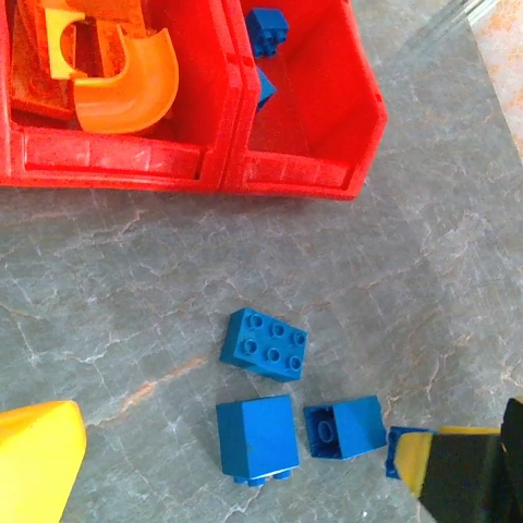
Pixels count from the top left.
<question>In the direction the gripper is pointing, how far off is the orange curved lego at (x=126, y=102)?</question>
<answer>0.19 metres</answer>
<question>Identify whether the orange curved lego at (x=126, y=102) is left or right of the gripper in the image.</question>
<answer>left</answer>
<question>How far off is the blue block at (x=259, y=451) from the hand's fingertips?</question>
<answer>0.15 metres</answer>
